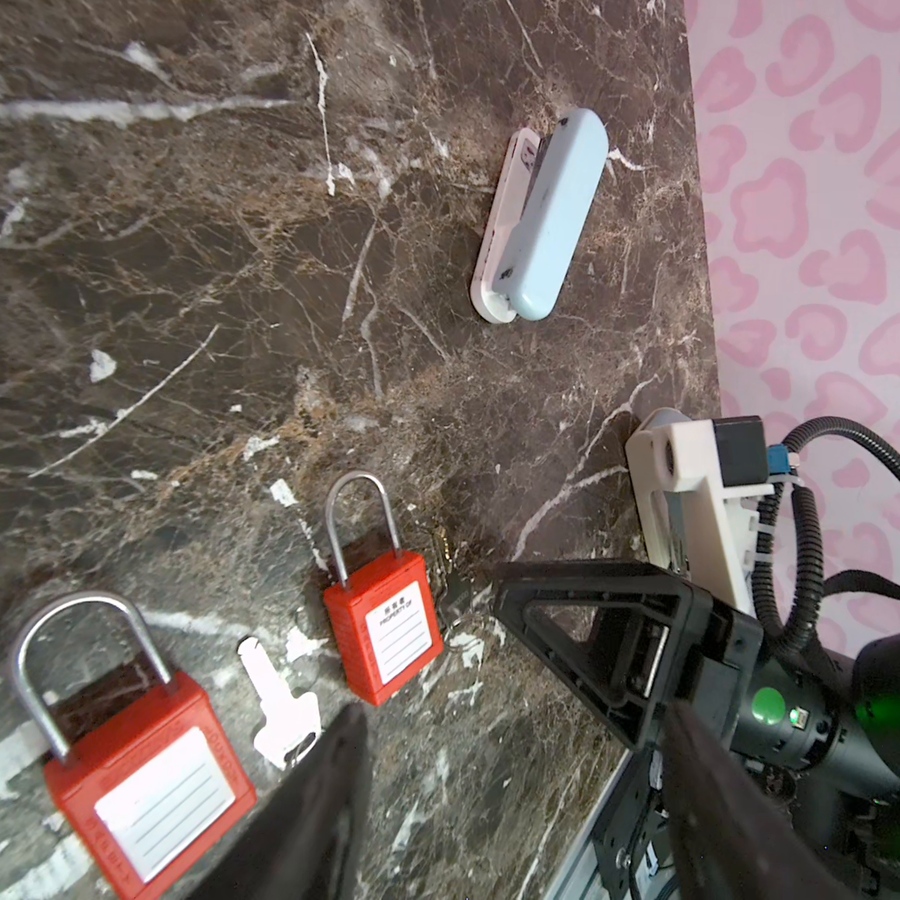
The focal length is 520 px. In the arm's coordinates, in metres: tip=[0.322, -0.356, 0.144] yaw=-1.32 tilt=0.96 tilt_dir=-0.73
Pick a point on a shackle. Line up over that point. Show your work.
Shackle: at (89, 597)
Going straight down, the gripper lands at: (205, 594)
Gap right in the picture ≈ -0.034 m
Gap up in the picture ≈ 0.009 m
Picture right, in the arm's axes = (cos(yaw), sin(yaw)) = (cos(-1.32), sin(-1.32)) = (0.248, -0.969)
Picture up, in the arm's axes = (-sin(yaw), cos(yaw)) = (0.969, 0.248)
Move = gap right * picture right + gap up * picture up = -0.034 * (0.248, -0.969) + 0.009 * (0.969, 0.248) = (0.000, 0.035) m
New position = tip + move = (0.322, -0.356) + (0.000, 0.035) = (0.322, -0.321) m
Length of the move = sqrt(0.000^2 + 0.035^2) = 0.035 m
Lined up before moving (within 0.02 m)? 0.035 >= 0.02, so no
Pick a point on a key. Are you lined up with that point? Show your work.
Key: at (286, 736)
Going straight down, the gripper lands at: (205, 594)
Gap right in the picture ≈ 0.029 m
Gap up in the picture ≈ -0.058 m
Picture right, in the arm's axes = (cos(yaw), sin(yaw)) = (cos(-1.32), sin(-1.32)) = (0.248, -0.969)
Picture up, in the arm's axes = (-sin(yaw), cos(yaw)) = (0.969, 0.248)
Move = gap right * picture right + gap up * picture up = 0.029 * (0.248, -0.969) + (-0.058) * (0.969, 0.248) = (-0.049, -0.042) m
New position = tip + move = (0.322, -0.356) + (-0.049, -0.042) = (0.273, -0.398) m
Length of the move = sqrt((-0.049)^2 + (-0.042)^2) = 0.065 m
Lined up (within 0.02 m)? 0.065 >= 0.02, so no
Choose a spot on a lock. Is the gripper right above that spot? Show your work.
Lock: at (151, 788)
Going straight down, the gripper lands at: (205, 594)
Gap right in the picture ≈ -0.021 m
Gap up in the picture ≈ -0.044 m
Picture right, in the arm's axes = (cos(yaw), sin(yaw)) = (cos(-1.32), sin(-1.32)) = (0.248, -0.969)
Picture up, in the arm's axes = (-sin(yaw), cos(yaw)) = (0.969, 0.248)
Move = gap right * picture right + gap up * picture up = -0.021 * (0.248, -0.969) + (-0.044) * (0.969, 0.248) = (-0.048, 0.009) m
New position = tip + move = (0.322, -0.356) + (-0.048, 0.009) = (0.274, -0.347) m
Length of the move = sqrt((-0.048)^2 + 0.009^2) = 0.049 m
Lined up (within 0.02 m)? 0.049 >= 0.02, so no
